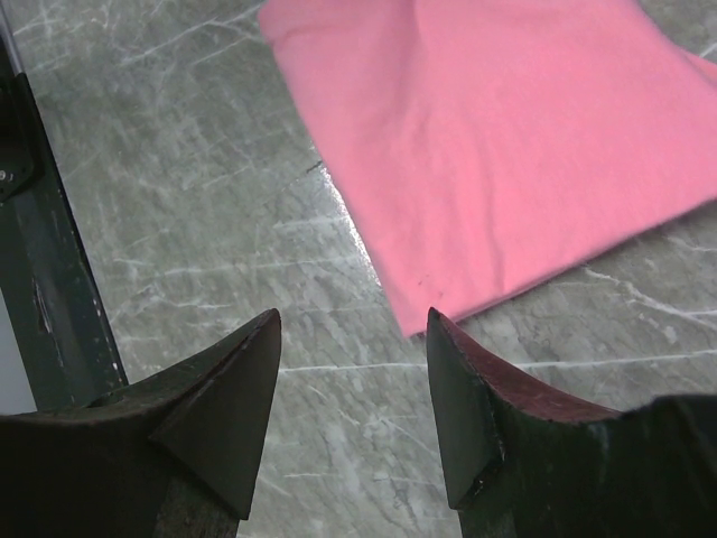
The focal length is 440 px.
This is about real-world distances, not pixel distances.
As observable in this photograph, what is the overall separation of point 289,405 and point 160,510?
0.262m

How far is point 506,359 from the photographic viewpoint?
0.264 meters

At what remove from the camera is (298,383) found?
319 mm

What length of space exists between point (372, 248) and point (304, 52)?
0.499ft

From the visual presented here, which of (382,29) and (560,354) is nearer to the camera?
(560,354)

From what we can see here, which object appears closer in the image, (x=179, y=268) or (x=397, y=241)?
(x=397, y=241)

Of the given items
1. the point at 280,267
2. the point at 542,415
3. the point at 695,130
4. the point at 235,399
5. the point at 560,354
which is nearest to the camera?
the point at 542,415

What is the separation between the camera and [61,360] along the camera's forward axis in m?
0.416

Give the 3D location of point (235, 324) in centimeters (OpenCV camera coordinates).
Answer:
(-10.2, 4.5, 34.2)

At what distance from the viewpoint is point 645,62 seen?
22.9 cm

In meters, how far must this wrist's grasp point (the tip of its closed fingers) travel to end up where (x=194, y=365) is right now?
0.063

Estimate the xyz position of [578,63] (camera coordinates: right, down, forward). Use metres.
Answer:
(0.119, -0.115, 0.246)

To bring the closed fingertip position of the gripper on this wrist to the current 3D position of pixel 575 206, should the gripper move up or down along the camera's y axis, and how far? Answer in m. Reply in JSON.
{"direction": "up", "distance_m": 0.051}

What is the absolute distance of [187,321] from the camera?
0.361 m

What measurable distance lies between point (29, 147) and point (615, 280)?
20.82 inches

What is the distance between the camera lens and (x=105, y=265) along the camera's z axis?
40.1 centimetres

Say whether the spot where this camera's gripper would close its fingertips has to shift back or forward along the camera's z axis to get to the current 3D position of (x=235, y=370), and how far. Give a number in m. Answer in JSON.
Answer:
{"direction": "back", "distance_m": 0.051}

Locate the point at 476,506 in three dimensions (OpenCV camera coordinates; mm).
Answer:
(20, 45, 82)

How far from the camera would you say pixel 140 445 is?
59 mm

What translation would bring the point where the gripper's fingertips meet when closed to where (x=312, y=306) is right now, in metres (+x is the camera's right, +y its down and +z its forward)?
(-0.034, 0.010, 0.167)

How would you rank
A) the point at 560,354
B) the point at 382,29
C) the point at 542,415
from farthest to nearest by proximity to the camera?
the point at 382,29 > the point at 560,354 > the point at 542,415

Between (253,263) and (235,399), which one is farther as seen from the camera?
(253,263)

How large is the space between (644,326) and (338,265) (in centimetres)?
18.8

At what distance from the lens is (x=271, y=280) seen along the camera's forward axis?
1.083 feet

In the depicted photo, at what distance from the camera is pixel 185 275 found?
36.3 cm

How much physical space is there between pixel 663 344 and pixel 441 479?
15.2 cm

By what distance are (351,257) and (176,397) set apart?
0.231 metres
